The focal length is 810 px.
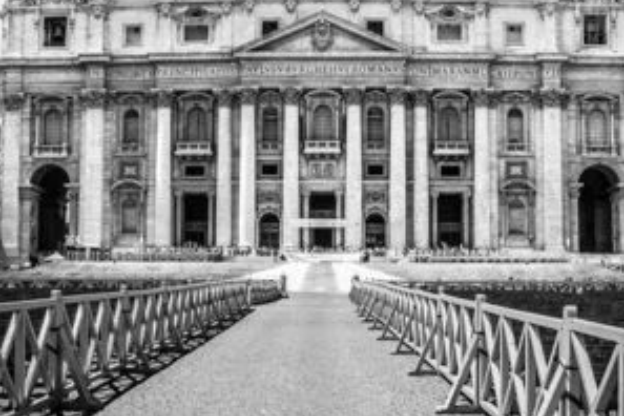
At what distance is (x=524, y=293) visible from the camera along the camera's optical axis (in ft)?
53.2

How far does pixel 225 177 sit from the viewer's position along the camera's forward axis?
221 ft

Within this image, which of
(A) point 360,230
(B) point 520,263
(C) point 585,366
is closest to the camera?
(C) point 585,366

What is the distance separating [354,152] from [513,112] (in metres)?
14.1

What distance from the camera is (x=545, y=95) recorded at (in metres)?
67.5

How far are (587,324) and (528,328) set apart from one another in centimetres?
161

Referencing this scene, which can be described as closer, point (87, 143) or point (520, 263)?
point (520, 263)

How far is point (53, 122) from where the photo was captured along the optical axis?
7066cm

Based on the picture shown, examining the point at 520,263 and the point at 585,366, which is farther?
the point at 520,263

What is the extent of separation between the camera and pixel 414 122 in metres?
67.6

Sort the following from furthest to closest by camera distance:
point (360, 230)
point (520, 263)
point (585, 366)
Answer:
point (360, 230) → point (520, 263) → point (585, 366)

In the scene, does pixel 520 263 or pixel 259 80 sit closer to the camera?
pixel 520 263

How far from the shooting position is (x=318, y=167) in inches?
2662

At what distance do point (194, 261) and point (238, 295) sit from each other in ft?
103

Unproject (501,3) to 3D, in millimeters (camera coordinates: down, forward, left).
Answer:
(-17312, 69439, -16020)

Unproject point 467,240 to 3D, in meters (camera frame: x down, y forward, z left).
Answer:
(2.71, 67.39, -12.92)

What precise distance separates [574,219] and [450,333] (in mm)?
59217

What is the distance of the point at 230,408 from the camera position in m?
9.52

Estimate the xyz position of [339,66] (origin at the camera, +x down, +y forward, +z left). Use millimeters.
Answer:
(-11544, 66911, -2246)

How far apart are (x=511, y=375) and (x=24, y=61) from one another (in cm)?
6856

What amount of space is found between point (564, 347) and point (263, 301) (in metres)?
27.4

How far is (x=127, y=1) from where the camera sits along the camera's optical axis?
7092 cm

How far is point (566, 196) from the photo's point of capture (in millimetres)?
67229
